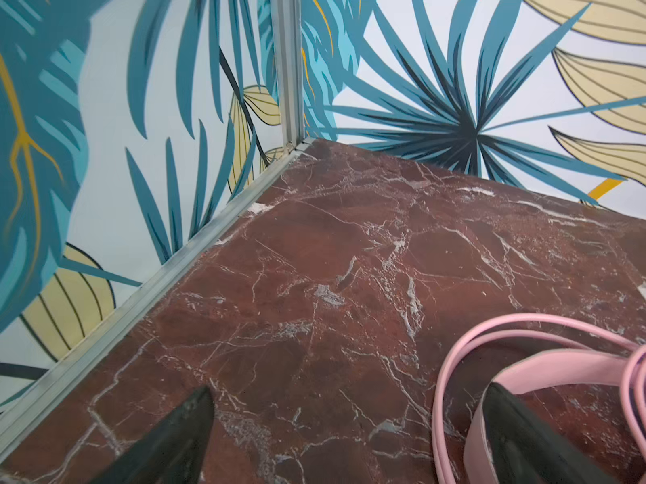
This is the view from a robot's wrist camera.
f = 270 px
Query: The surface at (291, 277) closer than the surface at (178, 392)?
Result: No.
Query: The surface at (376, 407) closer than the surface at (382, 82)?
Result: Yes.
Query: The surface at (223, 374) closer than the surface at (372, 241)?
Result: Yes.
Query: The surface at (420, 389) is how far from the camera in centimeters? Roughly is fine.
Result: Around 21 cm.
